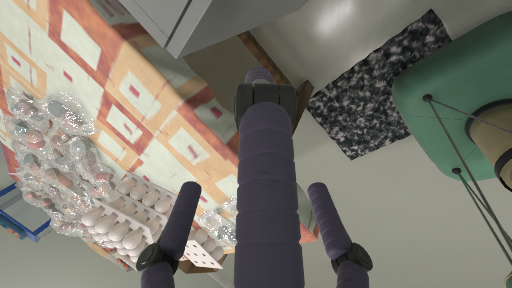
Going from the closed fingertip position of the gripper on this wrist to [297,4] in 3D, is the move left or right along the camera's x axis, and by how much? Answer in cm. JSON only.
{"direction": "right", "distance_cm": 13.3}

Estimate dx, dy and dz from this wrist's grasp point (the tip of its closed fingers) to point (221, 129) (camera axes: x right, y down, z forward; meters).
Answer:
(-0.075, -0.044, 0.326)

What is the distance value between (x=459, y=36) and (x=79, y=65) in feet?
3.88

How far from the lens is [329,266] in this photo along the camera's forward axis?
1913mm

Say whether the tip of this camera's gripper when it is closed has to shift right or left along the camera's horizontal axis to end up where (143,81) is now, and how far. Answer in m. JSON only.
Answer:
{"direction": "left", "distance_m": 0.230}

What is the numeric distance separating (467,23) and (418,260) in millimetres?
1477

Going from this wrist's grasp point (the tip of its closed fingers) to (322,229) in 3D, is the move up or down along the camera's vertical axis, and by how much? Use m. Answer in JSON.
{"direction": "down", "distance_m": 0.036}

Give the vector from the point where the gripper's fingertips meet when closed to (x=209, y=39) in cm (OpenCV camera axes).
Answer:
(-6.8, -16.6, 17.8)

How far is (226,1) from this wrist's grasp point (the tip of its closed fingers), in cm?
21.4

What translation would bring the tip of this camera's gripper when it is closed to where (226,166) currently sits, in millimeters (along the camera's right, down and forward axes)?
(-68, 40, 353)

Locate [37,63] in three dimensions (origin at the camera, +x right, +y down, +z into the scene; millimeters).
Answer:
(-553, -204, 532)

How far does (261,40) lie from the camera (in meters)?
1.02

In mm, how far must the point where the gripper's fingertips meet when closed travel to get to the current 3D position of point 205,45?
258

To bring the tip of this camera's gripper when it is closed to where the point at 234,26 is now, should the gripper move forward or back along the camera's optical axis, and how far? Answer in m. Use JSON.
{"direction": "forward", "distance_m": 0.219}

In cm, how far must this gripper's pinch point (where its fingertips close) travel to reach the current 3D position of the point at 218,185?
43.0

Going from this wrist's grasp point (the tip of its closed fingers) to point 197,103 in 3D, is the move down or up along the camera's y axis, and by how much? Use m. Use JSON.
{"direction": "up", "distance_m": 0.098}

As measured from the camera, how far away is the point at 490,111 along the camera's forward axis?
651mm

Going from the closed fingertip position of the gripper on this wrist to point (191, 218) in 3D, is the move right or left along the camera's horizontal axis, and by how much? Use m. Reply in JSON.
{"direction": "left", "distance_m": 0.038}

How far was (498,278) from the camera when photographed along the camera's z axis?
1290 mm

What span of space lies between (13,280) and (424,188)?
333.8 centimetres
